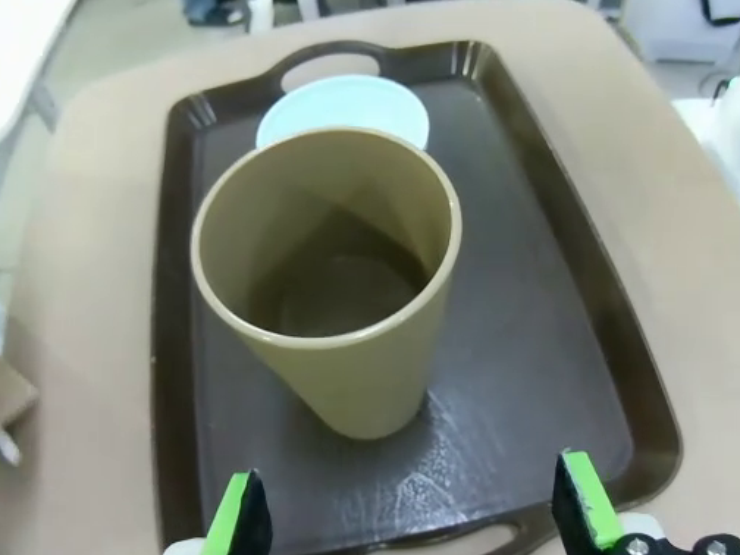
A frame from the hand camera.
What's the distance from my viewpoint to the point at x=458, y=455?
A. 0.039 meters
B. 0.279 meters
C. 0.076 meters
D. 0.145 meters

B

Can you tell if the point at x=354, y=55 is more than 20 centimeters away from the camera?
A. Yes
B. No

A

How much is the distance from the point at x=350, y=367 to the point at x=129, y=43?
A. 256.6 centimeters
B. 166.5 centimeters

A

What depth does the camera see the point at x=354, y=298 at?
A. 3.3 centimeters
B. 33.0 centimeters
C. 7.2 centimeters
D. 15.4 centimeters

B

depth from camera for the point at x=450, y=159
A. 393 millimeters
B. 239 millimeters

A

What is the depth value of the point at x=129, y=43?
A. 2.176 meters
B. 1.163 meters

A

